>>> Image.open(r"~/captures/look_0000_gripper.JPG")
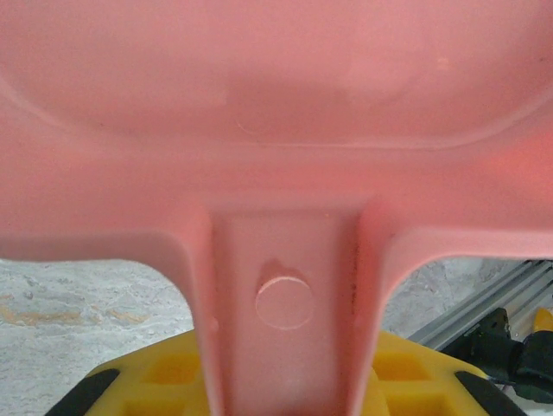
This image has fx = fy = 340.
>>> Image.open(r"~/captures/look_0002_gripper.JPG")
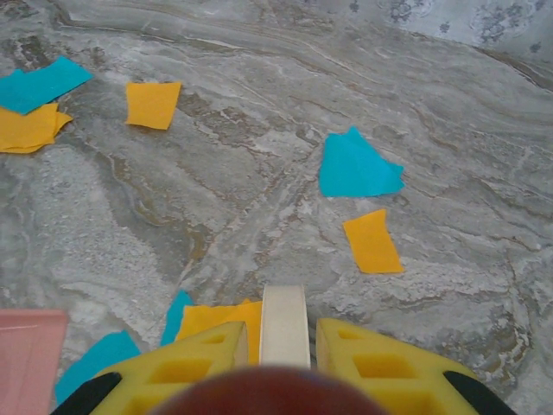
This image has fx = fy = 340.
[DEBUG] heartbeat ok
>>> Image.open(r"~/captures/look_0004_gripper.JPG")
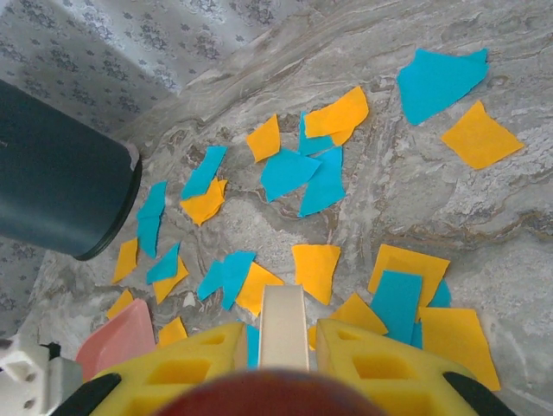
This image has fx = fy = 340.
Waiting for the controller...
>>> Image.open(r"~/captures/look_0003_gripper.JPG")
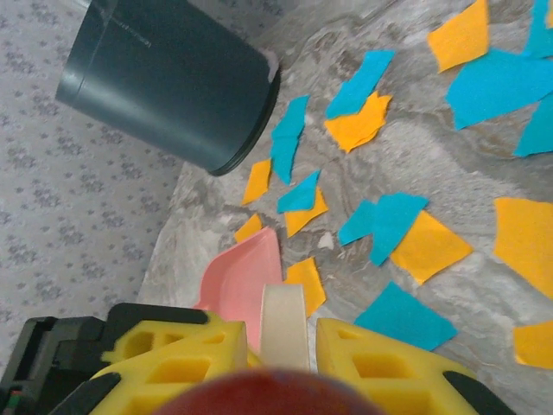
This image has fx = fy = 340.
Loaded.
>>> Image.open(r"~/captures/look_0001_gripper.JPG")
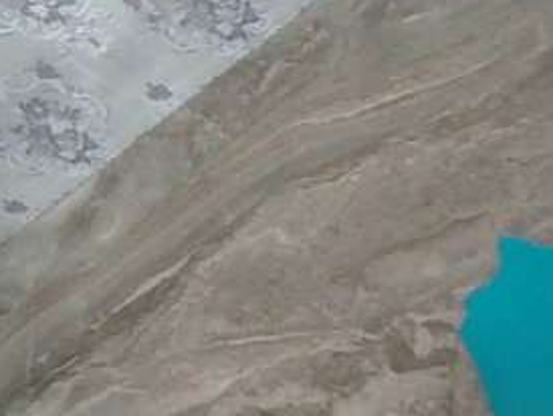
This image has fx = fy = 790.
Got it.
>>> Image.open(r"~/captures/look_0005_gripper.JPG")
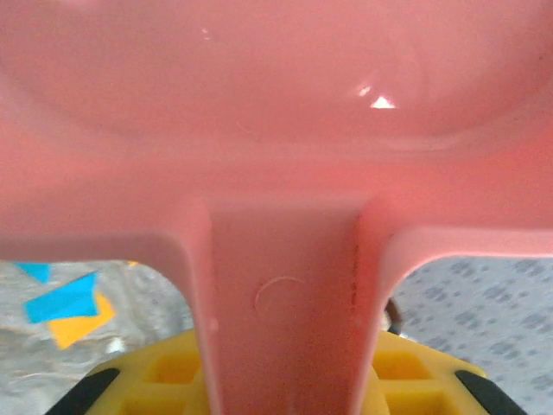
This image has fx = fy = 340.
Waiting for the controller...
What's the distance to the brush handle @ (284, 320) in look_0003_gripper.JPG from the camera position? 102 millimeters.
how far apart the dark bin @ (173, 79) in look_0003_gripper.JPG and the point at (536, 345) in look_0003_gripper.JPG 462 millimeters.
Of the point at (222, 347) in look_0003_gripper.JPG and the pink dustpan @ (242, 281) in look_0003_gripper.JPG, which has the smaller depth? The point at (222, 347) in look_0003_gripper.JPG.
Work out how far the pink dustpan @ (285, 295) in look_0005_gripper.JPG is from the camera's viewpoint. 54 millimeters.
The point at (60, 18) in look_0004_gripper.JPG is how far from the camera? 528 millimeters.
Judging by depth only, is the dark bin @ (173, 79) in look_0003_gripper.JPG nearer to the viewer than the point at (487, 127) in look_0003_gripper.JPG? No.
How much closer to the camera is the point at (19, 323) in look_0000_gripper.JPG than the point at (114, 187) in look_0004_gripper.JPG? 309 millimeters.
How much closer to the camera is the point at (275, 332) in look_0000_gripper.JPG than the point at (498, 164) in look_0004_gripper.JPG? 194 millimeters.
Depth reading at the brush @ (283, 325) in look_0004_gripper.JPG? 103 millimeters.
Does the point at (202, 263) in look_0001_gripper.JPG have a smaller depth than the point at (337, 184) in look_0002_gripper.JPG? No.
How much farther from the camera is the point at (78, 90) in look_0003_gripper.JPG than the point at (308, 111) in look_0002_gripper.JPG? 90 millimeters.
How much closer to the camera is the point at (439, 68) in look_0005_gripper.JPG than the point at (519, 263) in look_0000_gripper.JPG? 569 millimeters.
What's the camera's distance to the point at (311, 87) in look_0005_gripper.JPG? 71 millimeters.
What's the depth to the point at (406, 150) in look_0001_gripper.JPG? 309 millimeters.
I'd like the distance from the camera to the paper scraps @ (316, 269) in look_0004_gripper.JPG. 307 millimeters.
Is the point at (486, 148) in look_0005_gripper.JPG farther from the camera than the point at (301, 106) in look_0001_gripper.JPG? No.
